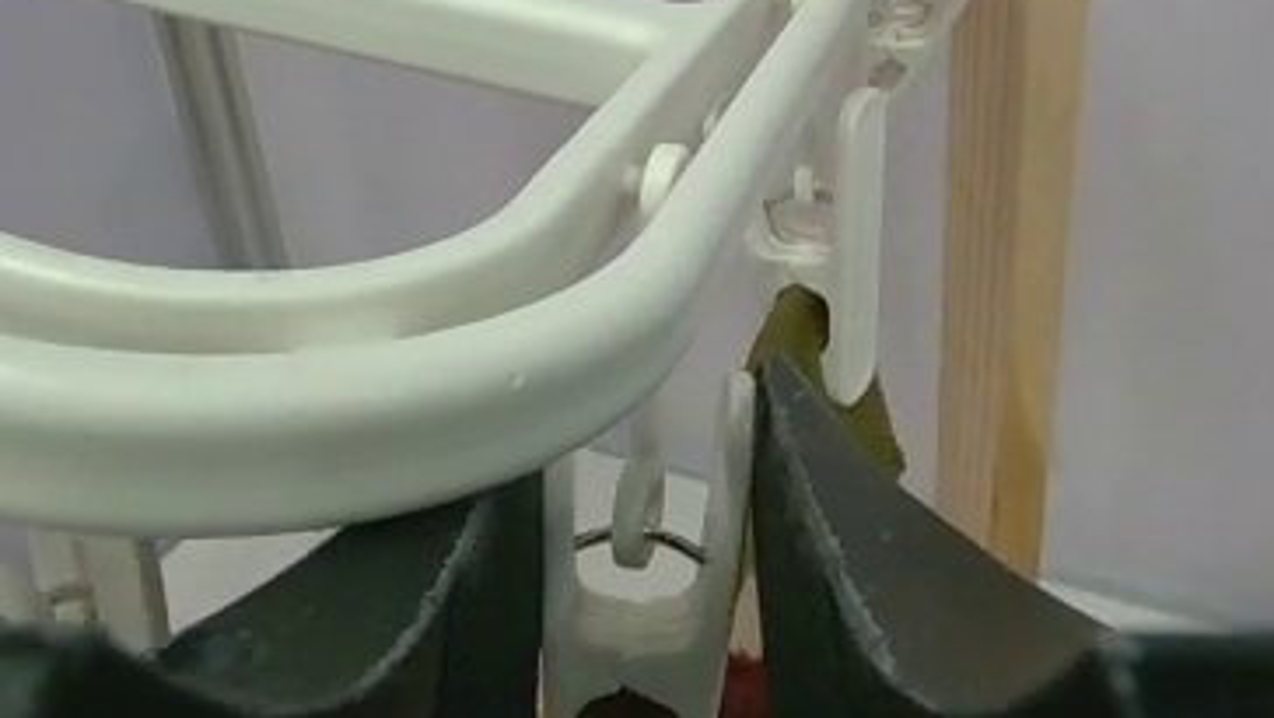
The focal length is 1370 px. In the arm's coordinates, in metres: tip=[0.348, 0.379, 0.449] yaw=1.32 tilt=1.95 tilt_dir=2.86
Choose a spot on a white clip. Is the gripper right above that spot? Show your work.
White clip: at (652, 646)
Where the gripper would land: (647, 393)
Offset right in the image ~ -0.001 m
Offset up in the image ~ -0.018 m
Image right, in the arm's axes = (cos(yaw), sin(yaw)) = (cos(1.32), sin(1.32)) = (0.248, 0.969)
Image up, in the arm's axes = (-sin(yaw), cos(yaw)) = (-0.969, 0.248)
Move = offset right * image right + offset up * image up = -0.001 * (0.248, 0.969) + (-0.018) * (-0.969, 0.248) = (0.017, -0.005) m
Goal = tip + move = (0.348, 0.379) + (0.017, -0.005) = (0.365, 0.374) m
Distance to move = sqrt(0.017**2 + (-0.005)**2) = 0.018 m
Lined up (within 0.02 m)? 0.018 < 0.02, so yes
